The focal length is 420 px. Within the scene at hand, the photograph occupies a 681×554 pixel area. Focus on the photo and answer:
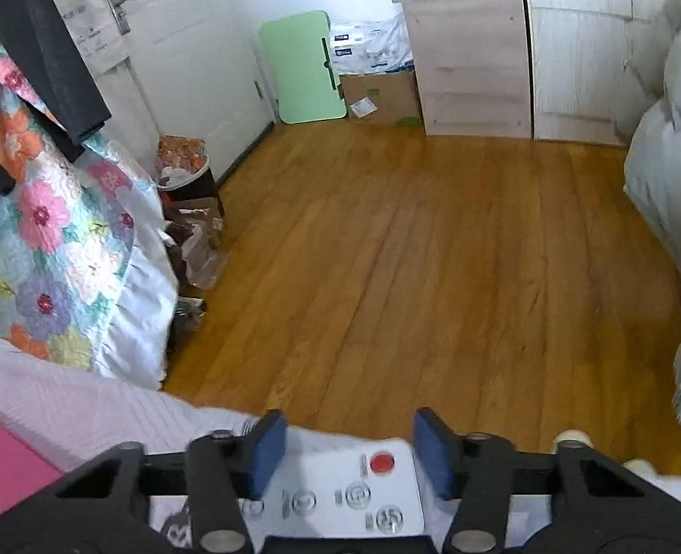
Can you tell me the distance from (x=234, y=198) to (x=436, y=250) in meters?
0.916

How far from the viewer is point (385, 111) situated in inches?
72.46

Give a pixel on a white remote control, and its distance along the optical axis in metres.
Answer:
(348,493), 0.134 metres

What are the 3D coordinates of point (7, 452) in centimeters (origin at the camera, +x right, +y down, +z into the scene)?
(-12.3, 5.9, 10.9)

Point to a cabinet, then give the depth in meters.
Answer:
(473, 60), 1.423 meters

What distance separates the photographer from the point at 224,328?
1160 mm

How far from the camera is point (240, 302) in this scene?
4.014 feet

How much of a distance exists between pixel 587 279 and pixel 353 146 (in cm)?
116.9

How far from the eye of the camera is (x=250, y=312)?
118.5 centimetres

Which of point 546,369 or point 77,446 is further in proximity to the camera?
point 546,369

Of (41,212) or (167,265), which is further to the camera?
(167,265)

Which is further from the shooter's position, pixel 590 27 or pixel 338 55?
pixel 338 55

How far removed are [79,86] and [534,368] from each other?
1092 mm

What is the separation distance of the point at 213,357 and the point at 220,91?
1.323m

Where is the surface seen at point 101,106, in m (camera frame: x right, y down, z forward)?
(-0.450, -0.337, 0.669)

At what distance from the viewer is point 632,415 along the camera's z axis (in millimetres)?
696

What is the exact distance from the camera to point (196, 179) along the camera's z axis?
1442 millimetres

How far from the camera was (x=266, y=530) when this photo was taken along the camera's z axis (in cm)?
13.1

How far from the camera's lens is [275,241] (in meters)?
1.408
